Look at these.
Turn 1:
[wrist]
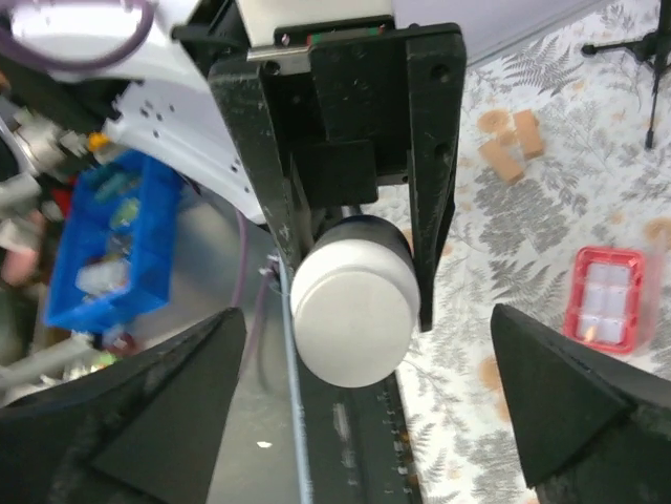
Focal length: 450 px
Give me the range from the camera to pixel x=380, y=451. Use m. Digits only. 0.51
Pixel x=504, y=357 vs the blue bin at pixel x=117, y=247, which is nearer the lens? pixel x=504, y=357
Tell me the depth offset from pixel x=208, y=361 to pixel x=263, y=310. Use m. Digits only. 0.57
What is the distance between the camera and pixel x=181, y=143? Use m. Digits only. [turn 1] 0.49
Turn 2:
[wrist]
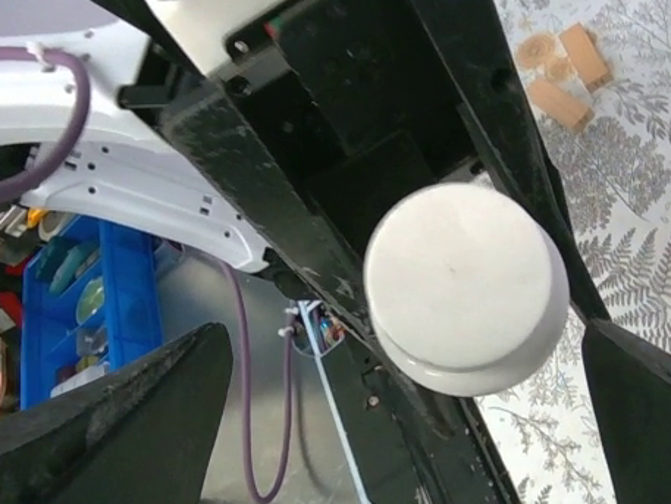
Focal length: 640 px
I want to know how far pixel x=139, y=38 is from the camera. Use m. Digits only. 0.34
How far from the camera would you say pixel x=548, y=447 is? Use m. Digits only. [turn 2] 0.50
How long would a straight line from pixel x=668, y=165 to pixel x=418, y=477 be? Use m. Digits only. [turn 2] 0.35
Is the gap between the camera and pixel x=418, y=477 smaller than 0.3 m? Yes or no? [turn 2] no
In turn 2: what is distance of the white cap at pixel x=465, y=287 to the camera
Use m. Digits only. 0.13
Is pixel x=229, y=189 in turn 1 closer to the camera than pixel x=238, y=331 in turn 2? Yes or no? yes
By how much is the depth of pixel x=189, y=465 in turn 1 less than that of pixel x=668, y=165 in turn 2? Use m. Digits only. 0.40
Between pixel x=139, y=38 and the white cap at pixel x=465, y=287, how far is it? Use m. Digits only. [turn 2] 0.27
